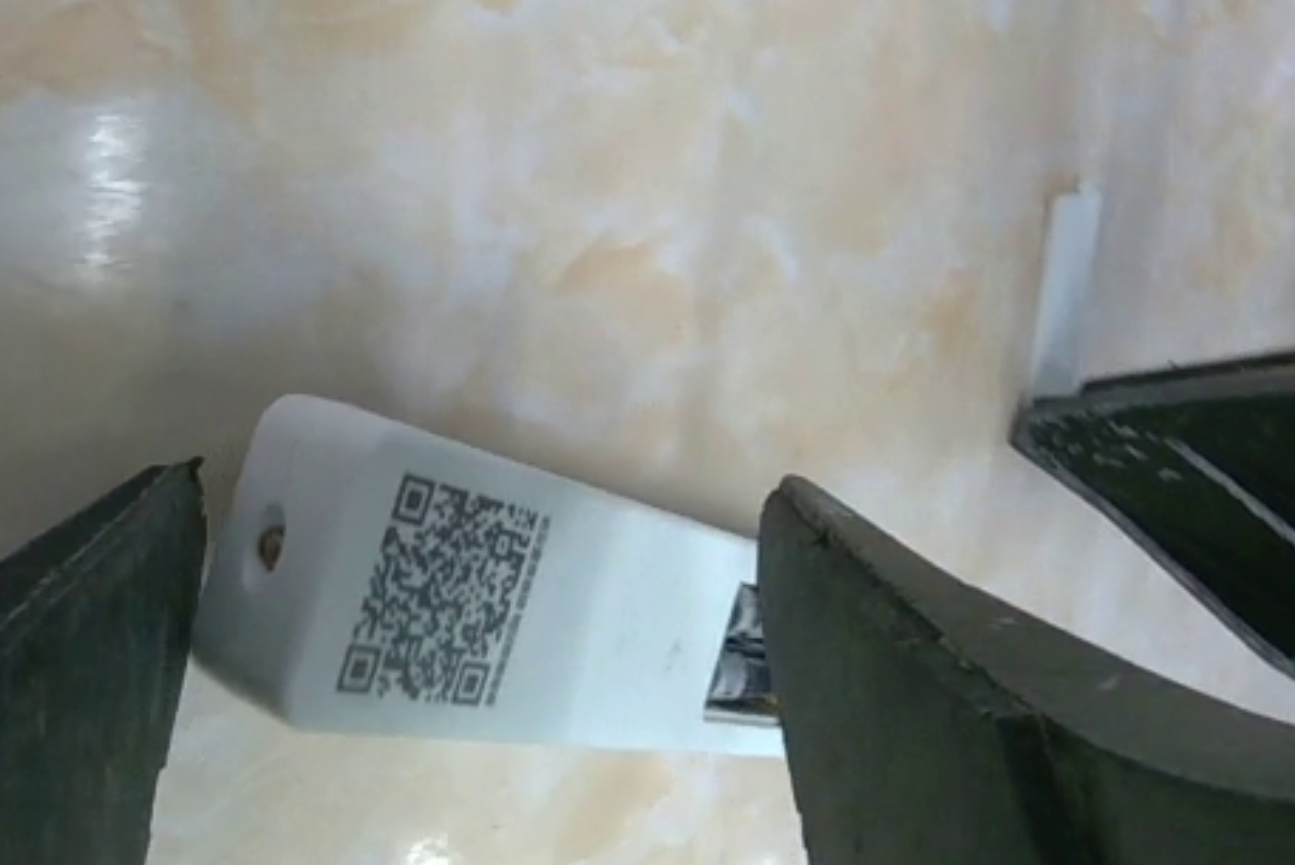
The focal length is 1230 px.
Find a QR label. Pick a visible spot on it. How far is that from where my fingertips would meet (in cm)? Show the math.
Where the fingertips would meet: pixel (467, 509), depth ≈ 14.9 cm
QR label: pixel (460, 540), depth ≈ 14.6 cm
Ahead = object depth - fingertip depth = 14.6 - 14.9 = -0.3 cm
Right of the fingertips ≈ -0.1 cm
Down from the fingertips ≈ 0.3 cm
Total distance = √(ahead² + right² + down²) = √((-0.3)² + (-0.1)² + 0.3²) = 0.4 cm
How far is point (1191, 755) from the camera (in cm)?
6.8
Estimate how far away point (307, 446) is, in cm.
13.9
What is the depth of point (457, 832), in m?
0.198
